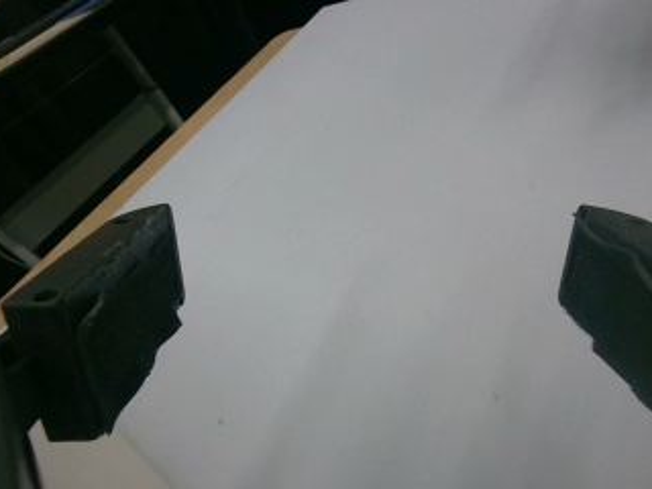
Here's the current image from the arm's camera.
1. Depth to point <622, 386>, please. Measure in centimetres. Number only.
15.3
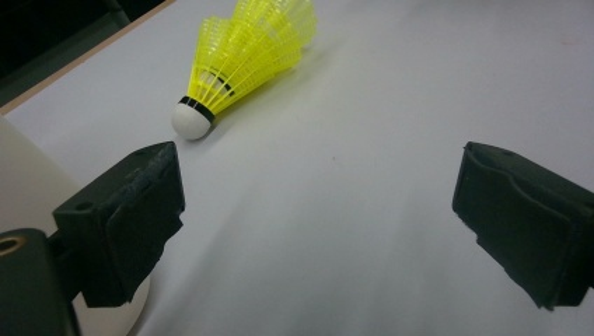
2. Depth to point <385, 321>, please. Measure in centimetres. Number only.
11.7
